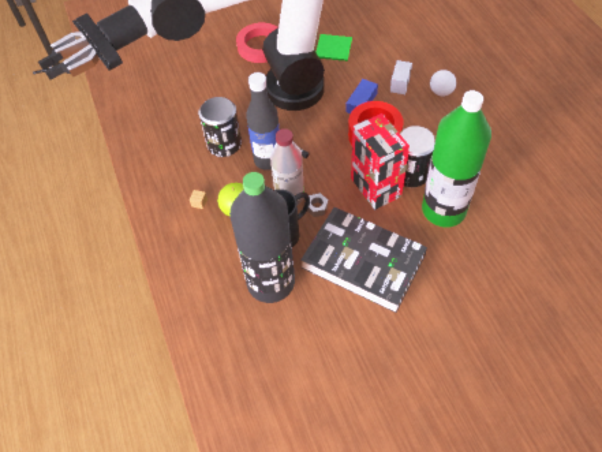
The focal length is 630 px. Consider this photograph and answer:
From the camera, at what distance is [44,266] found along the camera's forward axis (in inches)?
82.73

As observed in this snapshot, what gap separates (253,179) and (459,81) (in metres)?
0.715

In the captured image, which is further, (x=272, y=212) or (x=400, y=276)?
(x=400, y=276)

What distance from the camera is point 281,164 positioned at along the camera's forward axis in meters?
1.124

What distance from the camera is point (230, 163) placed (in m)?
1.300

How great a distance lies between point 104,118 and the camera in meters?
1.380

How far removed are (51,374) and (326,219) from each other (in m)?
1.159

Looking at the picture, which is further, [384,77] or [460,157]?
[384,77]

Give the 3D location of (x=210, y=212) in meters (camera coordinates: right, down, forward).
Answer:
(-0.176, -0.027, 1.237)

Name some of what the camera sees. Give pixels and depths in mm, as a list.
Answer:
- can [418,154]: 1157 mm
- bottle [261,122]: 1165 mm
- box [378,160]: 1093 mm
- block [362,94]: 1346 mm

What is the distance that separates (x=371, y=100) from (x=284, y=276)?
50.6 centimetres

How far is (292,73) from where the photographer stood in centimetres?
127.8

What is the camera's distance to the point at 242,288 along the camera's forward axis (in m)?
1.147

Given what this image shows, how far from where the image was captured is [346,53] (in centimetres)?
145.1

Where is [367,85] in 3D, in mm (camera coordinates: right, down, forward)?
(147, -310, 1360)

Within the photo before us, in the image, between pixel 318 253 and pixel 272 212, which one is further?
pixel 318 253

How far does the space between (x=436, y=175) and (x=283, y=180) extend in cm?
28.0

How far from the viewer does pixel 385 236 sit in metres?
1.157
